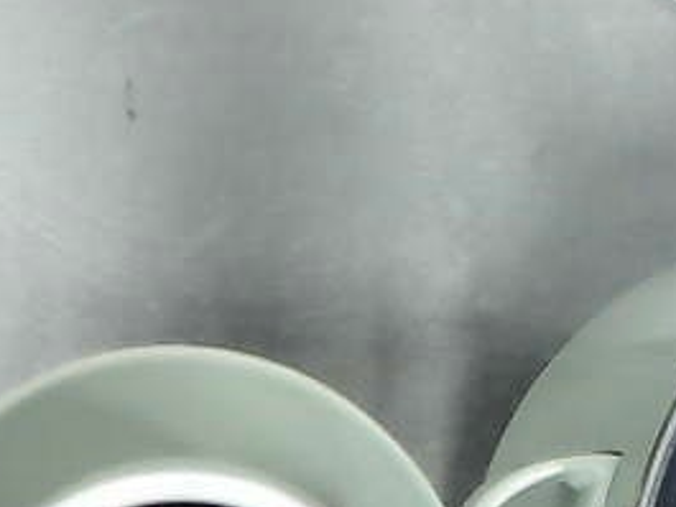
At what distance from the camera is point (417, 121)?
1.424 feet

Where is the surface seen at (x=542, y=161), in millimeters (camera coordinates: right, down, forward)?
(73, -33, 437)

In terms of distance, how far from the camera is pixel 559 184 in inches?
17.16

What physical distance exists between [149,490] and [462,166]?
1.106 feet

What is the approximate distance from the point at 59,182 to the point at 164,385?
0.982 ft

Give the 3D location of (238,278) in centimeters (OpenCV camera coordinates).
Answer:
(-3.5, 0.9, 41.1)

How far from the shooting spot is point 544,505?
0.941ft

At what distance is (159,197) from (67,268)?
1.65 inches

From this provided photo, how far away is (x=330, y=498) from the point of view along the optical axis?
12.1 centimetres

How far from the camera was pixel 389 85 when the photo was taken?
1.429ft

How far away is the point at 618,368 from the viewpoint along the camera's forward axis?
1.070 ft

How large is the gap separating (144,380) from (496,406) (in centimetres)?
30.1

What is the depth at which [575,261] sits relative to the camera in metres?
0.430

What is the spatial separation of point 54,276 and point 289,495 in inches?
12.10

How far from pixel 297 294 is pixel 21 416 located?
0.290 metres

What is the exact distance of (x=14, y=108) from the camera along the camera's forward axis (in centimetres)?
41.4

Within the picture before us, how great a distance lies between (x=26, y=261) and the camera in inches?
15.80

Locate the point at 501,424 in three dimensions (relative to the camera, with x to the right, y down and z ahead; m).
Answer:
(0.056, 0.060, 0.411)
